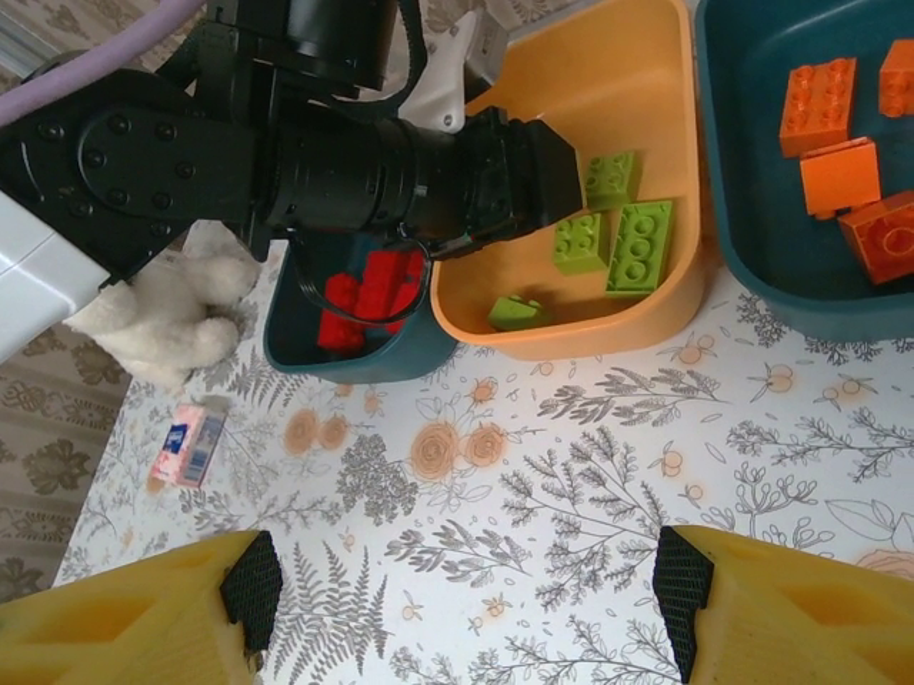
Operator: Which horizontal direction does the orange brick at x=839, y=171 take toward the green brick at x=646, y=224 in this image, right or left?
Robot: left
Operator: If the orange lego at x=820, y=92 were picked up and set down at the green brick at x=646, y=224, which way would it have moved across the image: left or right?
Robot: left
Operator: Check this for me: is the green brick at x=646, y=224 narrower than 8 centimetres? Answer yes or no.
Robot: Yes
Operator: To get the orange lego at x=820, y=92 to the green brick at x=646, y=224, which way does it have to go in the frame: down or up?
Robot: down
